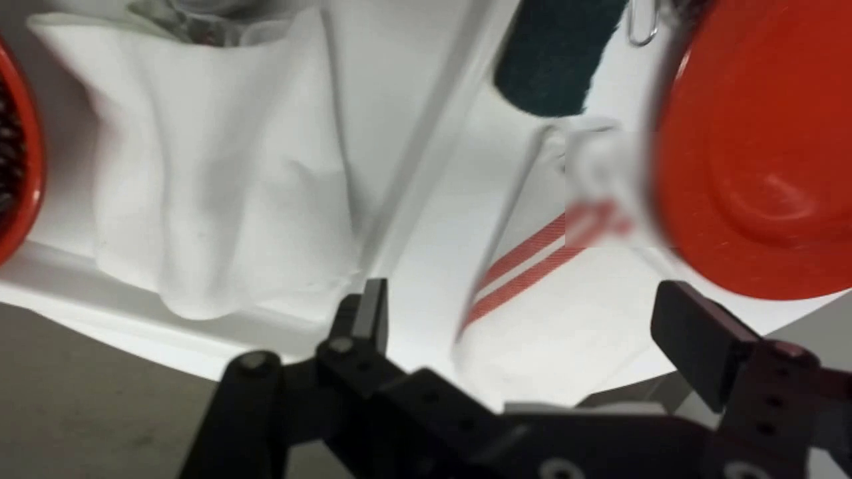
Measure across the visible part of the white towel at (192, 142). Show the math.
Physical size ≈ 14.4 cm
Endpoints: (180, 43), (214, 317)
Size in pixels = √((214 − 180)² + (317 − 43)²) = 276 px
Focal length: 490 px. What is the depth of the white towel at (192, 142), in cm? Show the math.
Depth = focal length × physical size / size in pixels = 490 × 14.4 / 276 = 25.6 cm
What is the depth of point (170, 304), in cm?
27.4
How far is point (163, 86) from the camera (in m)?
0.218
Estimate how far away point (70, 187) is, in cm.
25.6
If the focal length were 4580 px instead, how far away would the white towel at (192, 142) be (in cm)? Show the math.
Depth = focal length × physical size / size in pixels = 4580 × 14.4 / 276 = 239.0 cm
